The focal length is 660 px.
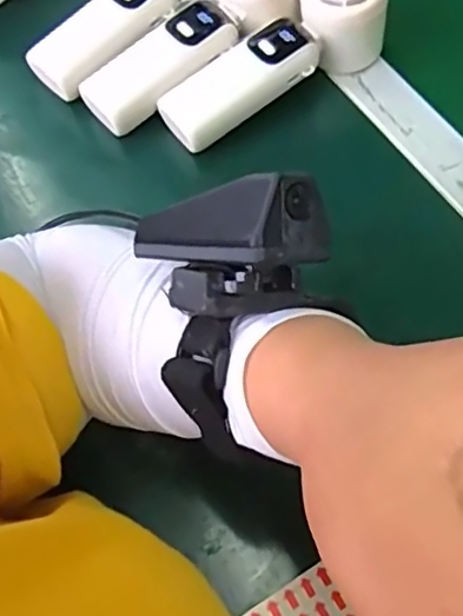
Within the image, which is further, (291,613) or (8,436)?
(291,613)

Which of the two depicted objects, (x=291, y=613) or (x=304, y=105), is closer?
(x=291, y=613)

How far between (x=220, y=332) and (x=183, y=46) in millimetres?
280

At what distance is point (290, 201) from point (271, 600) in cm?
19.8

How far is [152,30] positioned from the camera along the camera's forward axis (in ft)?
1.458

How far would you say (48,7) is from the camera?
1.618 feet

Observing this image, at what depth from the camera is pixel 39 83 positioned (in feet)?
1.532

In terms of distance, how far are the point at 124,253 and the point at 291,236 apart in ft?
0.339

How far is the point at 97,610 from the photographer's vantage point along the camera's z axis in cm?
21.3

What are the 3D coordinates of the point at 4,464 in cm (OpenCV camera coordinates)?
(-8.3, 5.7, 25.1)

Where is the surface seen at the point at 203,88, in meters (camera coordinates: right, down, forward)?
(-0.017, -0.140, 0.429)

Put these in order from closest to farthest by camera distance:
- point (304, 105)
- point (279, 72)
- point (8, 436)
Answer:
point (8, 436) < point (279, 72) < point (304, 105)

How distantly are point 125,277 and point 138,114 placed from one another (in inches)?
7.77

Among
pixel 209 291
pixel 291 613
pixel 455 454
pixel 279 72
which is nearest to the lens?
pixel 455 454

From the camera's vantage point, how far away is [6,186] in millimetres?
431

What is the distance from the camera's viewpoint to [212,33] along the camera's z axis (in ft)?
1.422

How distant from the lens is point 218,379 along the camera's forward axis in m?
0.213

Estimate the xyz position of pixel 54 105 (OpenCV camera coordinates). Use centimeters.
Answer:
(-11.8, -13.7, 46.1)

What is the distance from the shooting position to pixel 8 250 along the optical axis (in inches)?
12.30

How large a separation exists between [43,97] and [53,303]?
240mm

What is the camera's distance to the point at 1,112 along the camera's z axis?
46.1cm

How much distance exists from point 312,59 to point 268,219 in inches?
10.69

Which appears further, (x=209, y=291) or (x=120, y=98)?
(x=120, y=98)
